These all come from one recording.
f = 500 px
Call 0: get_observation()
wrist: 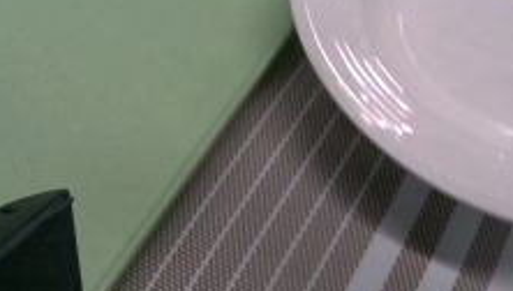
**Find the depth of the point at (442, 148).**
approx. 17.3 cm

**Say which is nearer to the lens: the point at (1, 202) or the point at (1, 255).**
the point at (1, 255)

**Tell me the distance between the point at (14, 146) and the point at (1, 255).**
approx. 15.7 cm

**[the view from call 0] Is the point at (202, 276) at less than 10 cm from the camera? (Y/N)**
N

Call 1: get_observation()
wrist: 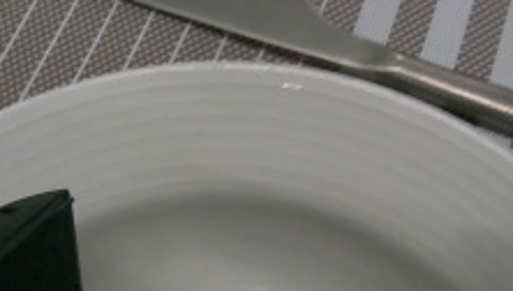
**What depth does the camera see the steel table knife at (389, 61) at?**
approx. 15.5 cm

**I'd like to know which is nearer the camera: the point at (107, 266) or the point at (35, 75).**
the point at (107, 266)

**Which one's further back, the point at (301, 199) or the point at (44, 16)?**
the point at (44, 16)

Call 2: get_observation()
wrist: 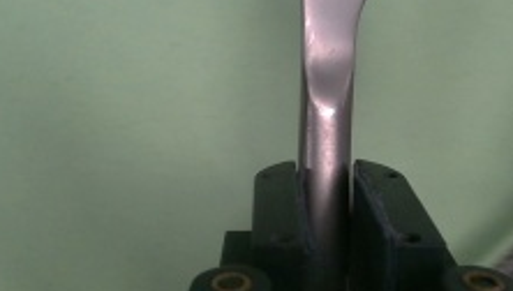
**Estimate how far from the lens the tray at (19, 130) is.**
approx. 16.4 cm

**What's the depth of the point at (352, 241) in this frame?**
approx. 9.5 cm

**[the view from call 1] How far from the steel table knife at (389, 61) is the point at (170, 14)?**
approx. 7.1 cm

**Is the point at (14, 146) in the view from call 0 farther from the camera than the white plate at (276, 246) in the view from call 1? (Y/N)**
Y

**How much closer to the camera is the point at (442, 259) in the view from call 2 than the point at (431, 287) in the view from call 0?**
10.5 cm

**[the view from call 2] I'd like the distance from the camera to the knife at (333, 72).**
approx. 10.3 cm

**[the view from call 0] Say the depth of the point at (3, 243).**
approx. 7.0 cm

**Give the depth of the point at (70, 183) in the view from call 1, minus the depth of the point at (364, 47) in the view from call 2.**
-4.0 cm

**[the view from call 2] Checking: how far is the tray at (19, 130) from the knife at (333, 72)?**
approx. 11.1 cm

